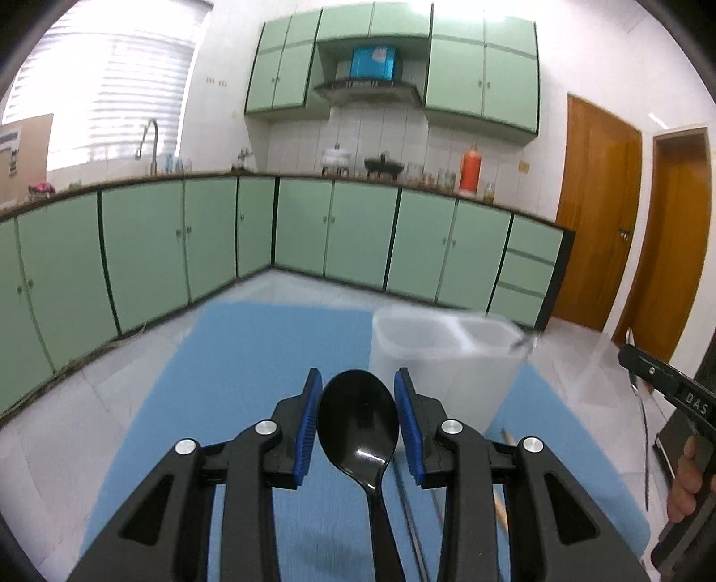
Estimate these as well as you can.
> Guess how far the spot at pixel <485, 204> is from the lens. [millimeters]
1456 millimeters
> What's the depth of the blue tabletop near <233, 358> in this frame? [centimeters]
33.4 centimeters
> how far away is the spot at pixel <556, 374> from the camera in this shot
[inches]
48.1 inches
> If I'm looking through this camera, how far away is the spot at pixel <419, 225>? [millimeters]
1653 millimeters
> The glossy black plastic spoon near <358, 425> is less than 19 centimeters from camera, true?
Yes
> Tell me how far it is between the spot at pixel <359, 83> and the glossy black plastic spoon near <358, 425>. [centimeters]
209.7 centimeters
